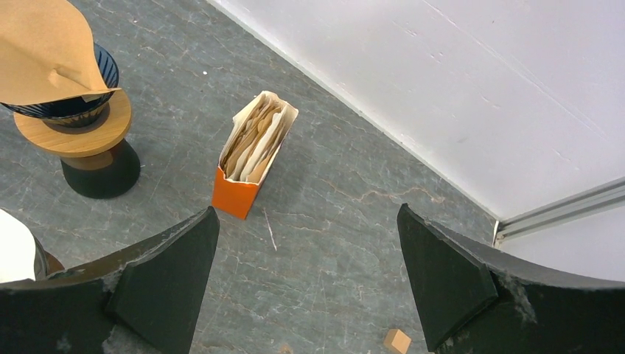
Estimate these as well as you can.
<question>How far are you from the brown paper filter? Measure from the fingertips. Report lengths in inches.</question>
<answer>About 9.7 inches</answer>
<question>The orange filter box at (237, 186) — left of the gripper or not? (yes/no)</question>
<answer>Yes</answer>
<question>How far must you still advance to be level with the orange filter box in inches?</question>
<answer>About 5.9 inches</answer>
